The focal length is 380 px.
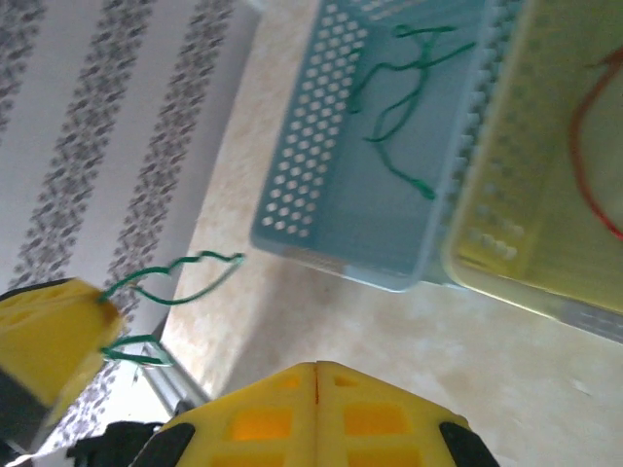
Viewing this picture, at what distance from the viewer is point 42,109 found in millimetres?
588

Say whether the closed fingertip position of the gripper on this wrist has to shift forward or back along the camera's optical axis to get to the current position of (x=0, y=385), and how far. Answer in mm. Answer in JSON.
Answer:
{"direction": "forward", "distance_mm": 48}

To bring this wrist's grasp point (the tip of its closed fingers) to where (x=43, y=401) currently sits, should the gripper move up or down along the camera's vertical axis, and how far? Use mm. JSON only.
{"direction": "down", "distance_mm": 26}

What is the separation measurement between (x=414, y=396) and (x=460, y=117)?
0.203 m

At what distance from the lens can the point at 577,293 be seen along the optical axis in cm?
23.3

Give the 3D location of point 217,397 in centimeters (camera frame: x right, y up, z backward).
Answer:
(-12.5, -21.3, -50.8)

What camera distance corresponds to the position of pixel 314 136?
412mm

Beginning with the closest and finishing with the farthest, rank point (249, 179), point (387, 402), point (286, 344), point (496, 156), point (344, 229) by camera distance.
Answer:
point (387, 402) < point (496, 156) < point (344, 229) < point (286, 344) < point (249, 179)

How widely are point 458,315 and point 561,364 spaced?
2.90 inches

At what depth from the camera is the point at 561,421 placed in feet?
0.743

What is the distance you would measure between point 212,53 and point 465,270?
2.316 ft

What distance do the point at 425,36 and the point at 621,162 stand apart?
0.229 meters

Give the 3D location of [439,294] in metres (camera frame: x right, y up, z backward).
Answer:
(0.103, -0.045, -0.307)

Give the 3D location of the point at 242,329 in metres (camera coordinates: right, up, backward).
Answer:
(-0.090, -0.120, -0.502)

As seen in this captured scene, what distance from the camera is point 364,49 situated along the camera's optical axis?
433 mm

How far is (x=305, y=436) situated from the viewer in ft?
0.198

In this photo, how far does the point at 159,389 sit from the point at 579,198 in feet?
2.139

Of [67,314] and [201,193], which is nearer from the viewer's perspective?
[67,314]

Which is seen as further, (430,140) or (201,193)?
(201,193)

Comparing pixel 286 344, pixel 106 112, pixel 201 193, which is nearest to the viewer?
pixel 286 344

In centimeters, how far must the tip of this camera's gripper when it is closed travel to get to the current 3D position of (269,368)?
37.0

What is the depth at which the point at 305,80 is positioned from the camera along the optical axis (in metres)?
0.397

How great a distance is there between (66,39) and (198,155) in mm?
269

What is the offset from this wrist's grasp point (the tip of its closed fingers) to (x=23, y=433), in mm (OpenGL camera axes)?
(-115, -42, -57)

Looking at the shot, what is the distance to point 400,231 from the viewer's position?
34.7 cm

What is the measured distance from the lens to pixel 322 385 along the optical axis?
0.253ft

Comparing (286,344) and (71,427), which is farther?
(71,427)
